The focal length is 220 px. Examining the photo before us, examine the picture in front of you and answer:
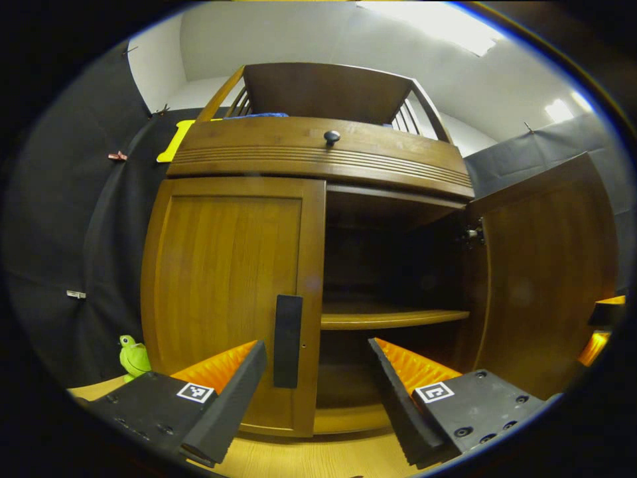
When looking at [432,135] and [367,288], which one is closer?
[367,288]

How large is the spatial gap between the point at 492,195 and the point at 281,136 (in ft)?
1.223

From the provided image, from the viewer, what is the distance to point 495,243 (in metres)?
0.256

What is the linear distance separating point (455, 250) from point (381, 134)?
291 mm

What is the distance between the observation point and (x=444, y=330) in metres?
0.351

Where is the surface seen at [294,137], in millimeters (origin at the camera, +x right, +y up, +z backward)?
(-40, 192, -317)

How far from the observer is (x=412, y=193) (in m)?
0.317

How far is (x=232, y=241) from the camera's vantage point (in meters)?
0.271

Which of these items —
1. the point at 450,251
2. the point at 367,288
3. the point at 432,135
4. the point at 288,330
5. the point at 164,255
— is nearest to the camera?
the point at 288,330

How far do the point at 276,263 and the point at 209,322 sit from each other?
0.445 ft

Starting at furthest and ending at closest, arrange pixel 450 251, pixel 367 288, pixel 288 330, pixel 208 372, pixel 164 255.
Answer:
pixel 367 288
pixel 450 251
pixel 164 255
pixel 288 330
pixel 208 372

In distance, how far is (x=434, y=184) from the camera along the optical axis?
0.309 meters

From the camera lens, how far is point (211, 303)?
24.9cm

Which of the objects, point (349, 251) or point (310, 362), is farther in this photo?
point (349, 251)

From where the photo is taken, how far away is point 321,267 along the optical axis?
278 mm

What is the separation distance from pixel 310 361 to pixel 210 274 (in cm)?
19.3

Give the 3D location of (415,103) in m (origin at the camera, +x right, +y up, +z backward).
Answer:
(0.966, 1.522, -1.528)

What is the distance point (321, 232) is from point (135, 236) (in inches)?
31.66

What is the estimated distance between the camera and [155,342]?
0.214m

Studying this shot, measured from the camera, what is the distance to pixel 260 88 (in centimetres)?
59.1

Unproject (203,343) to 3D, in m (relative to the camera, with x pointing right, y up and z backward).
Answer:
(-0.162, -0.167, -0.233)

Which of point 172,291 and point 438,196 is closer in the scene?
point 172,291

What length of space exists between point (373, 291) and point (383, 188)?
0.414m
